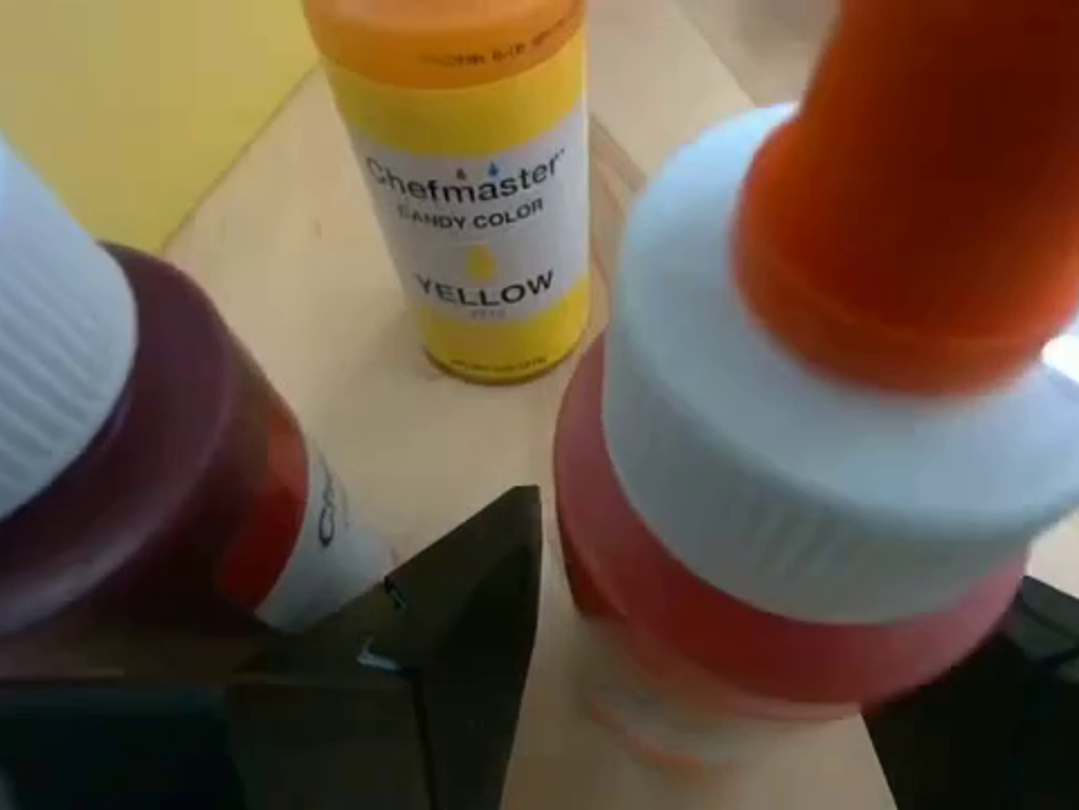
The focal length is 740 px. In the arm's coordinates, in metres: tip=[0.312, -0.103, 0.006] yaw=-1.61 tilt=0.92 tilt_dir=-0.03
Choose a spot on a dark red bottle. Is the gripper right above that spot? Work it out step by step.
Dark red bottle: at (79, 451)
Where the gripper would land: (693, 525)
Gap right in the image ≈ -0.043 m
Gap up in the image ≈ -0.021 m (measured parallel to the ground, though from here the point appears above the landing spot)
Image right, in the arm's axes = (cos(yaw), sin(yaw)) = (cos(-1.61), sin(-1.61)) = (-0.039, -0.999)
Image up, in the arm's axes = (-sin(yaw), cos(yaw)) = (0.999, -0.039)
Move = gap right × image right + gap up × image up = -0.043 × (-0.039, -0.999) + (-0.021) × (0.999, -0.039) = (-0.019, 0.044) m
New position = tip + move = (0.312, -0.103) + (-0.019, 0.044) = (0.293, -0.059) m
Distance to move = √((-0.019)² + 0.044²) = 0.048 m
Lined up (within 0.02 m)? 0.048 ≥ 0.02, so no
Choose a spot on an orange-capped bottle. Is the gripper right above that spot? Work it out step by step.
Orange-capped bottle: at (895, 358)
Where the gripper would land: (693, 525)
Gap right in the image ≈ 0.006 m
Gap up in the image ≈ -0.018 m (measured parallel to the ground, though from here the point appears above the landing spot)
Image right, in the arm's axes = (cos(yaw), sin(yaw)) = (cos(-1.61), sin(-1.61)) = (-0.039, -0.999)
Image up, in the arm's axes = (-sin(yaw), cos(yaw)) = (0.999, -0.039)
Move = gap right × image right + gap up × image up = 0.006 × (-0.039, -0.999) + (-0.018) × (0.999, -0.039) = (-0.018, -0.005) m
New position = tip + move = (0.312, -0.103) + (-0.018, -0.005) = (0.294, -0.108) m
Distance to move = √((-0.018)² + (-0.005)²) = 0.019 m
Lined up (within 0.02 m)? 0.019 < 0.02, so yes
